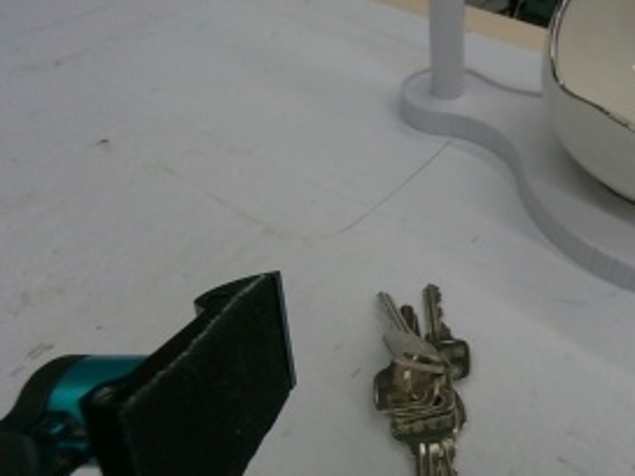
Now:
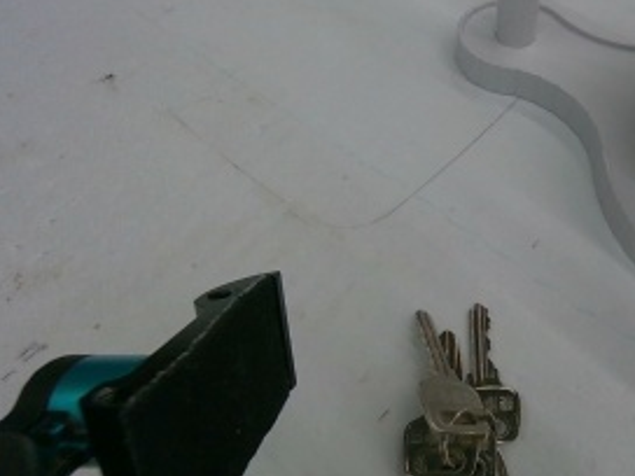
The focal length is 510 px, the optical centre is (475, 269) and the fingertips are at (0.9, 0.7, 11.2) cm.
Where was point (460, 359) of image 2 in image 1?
[418, 324]
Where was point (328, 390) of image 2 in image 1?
[306, 357]
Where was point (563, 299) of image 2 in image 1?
[501, 276]
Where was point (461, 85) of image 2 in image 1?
[406, 131]
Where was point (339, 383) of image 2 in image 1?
[316, 351]
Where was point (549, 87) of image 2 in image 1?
[477, 124]
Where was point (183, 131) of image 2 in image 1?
[171, 177]
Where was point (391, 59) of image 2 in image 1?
[347, 116]
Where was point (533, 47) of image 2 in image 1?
[462, 98]
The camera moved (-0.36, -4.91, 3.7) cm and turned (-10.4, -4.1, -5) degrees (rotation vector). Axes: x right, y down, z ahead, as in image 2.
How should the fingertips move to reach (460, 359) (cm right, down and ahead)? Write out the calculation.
Same point in image 1: (418, 324)
Lens distortion: small
With the camera's turn undone = (418, 324) rotated by (10.4, 4.1, 5) degrees = (454, 228)
Parallax in y = 228 - 359 = -131 px
Pixels from centre = 228 - 269 = -41 px
Depth = (focal length * move down - pixels from centre * move ahead) / parallax = (510 * (-4.91) - (-41) * 3.7) / (-131) = (-2504.1 - (-151.7)) / (-131) = -2352.4 / (-131) = 18.0 cm
Right of the camera = (x - centre x) * depth / focal length = (460 - 475) * 18.0 / 510 = -0.5 cm
Down from the camera = (y - centre y) * depth / focal length = (359 - 269) * 18.0 / 510 = 3.2 cm
From the fingertips = (right, down, depth) - fingertips = (-0.5, 3.2, 18.0) - (0.9, 0.7, 11.2) = (-1.4, 2.5, 6.8) cm
Is that point where the fingertips would close? no
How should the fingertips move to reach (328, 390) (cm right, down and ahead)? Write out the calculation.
Same point in image 1: (306, 357)
Lens distortion: small
With the camera's turn undone = (306, 357) rotated by (10.4, 4.1, 5) degrees = (345, 250)
Parallax in y = 250 - 390 = -140 px
Pixels from centre = 250 - 269 = -19 px
Depth = (focal length * move down - pixels from centre * move ahead) / parallax = (510 * (-4.91) - (-19) * 3.7) / (-140) = (-2504.1 - (-70.3)) / (-140) = -2433.8 / (-140) = 17.4 cm
Right of the camera = (x - centre x) * depth / focal length = (328 - 475) * 17.4 / 510 = -5.0 cm
Down from the camera = (y - centre y) * depth / focal length = (390 - 269) * 17.4 / 510 = 4.1 cm
From the fingertips = (right, down, depth) - fingertips = (-5.0, 4.1, 17.4) - (0.9, 0.7, 11.2) = (-5.9, 3.4, 6.2) cm
Is that point where the fingertips would close? no
